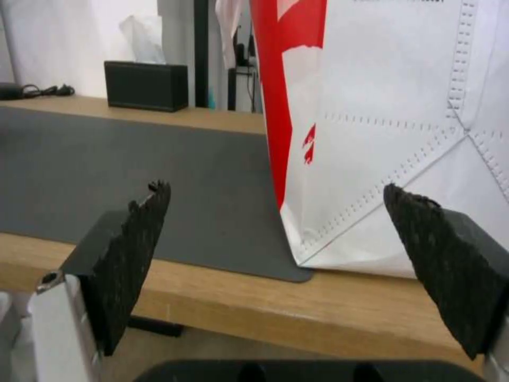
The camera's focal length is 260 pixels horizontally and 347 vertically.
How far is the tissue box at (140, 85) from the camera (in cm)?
74.8
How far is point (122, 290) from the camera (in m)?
0.09
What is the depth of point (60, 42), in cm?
86.8
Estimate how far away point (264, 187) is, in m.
0.36
